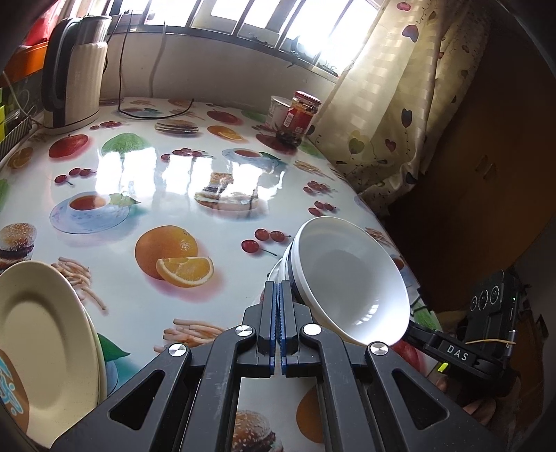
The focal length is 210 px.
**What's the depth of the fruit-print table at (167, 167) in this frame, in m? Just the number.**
0.267

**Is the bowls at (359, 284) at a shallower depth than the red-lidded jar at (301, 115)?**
Yes.

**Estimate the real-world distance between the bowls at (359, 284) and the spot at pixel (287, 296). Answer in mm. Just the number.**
93

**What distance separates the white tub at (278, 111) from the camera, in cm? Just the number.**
48.1

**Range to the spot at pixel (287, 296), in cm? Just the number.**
10.3

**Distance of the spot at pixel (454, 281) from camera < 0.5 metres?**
No.

